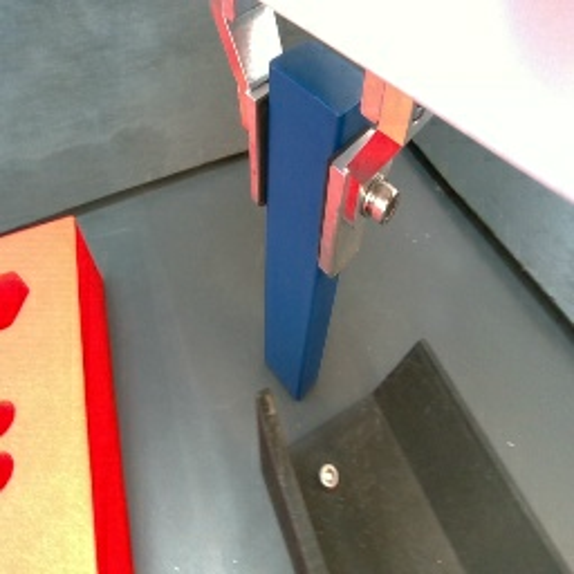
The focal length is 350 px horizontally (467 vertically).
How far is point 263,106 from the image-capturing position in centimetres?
13.0

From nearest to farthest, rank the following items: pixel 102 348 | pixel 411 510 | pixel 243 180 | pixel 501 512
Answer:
pixel 501 512 → pixel 411 510 → pixel 102 348 → pixel 243 180

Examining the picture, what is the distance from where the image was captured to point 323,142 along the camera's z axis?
12.0 centimetres

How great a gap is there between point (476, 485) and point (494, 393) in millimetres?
71

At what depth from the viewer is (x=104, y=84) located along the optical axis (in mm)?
287

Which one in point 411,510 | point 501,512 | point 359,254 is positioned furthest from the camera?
point 359,254

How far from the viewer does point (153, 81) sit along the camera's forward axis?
0.30 metres

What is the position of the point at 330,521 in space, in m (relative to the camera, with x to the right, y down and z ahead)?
(0.027, 0.092, 0.186)

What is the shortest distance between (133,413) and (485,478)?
19.9 centimetres

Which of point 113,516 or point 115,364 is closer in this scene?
point 113,516

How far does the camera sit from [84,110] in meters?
0.28

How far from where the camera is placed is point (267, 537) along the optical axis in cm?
18.8

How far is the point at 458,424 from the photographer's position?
0.604ft

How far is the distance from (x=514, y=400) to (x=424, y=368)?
0.08 m

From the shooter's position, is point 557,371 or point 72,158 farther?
point 72,158

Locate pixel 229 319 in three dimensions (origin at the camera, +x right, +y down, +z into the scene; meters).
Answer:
(-0.036, 0.016, 0.252)

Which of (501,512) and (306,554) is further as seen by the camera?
(501,512)

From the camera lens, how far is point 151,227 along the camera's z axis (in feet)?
0.96

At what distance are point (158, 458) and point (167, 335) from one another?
0.06 metres

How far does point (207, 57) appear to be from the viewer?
0.31m

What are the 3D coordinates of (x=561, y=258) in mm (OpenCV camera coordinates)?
(203, -17, 251)

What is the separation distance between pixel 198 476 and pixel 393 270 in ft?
0.59

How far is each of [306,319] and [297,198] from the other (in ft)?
0.17
